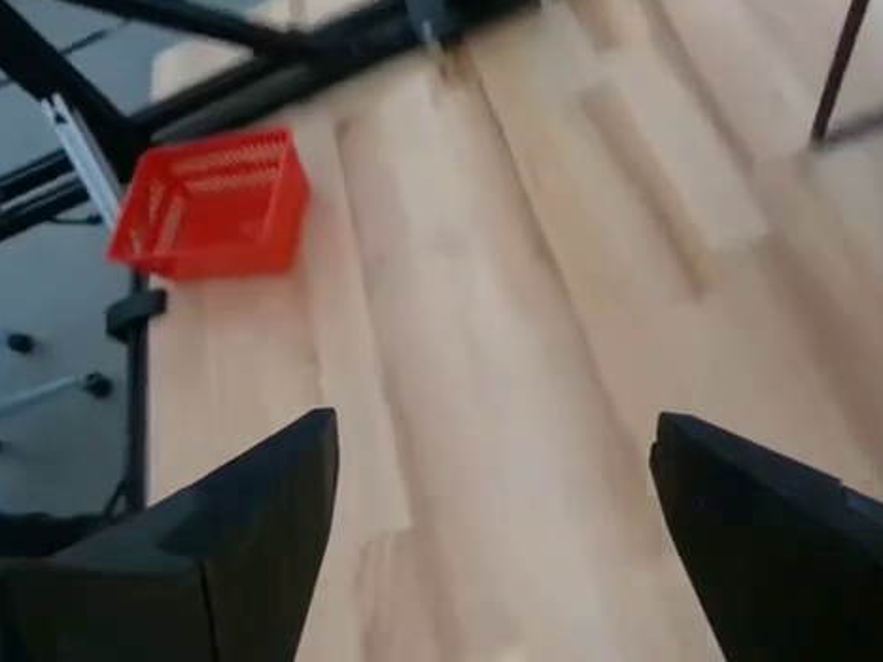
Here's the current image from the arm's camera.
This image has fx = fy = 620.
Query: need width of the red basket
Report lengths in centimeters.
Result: 15.8 cm.
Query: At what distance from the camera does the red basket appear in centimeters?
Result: 55.6 cm.
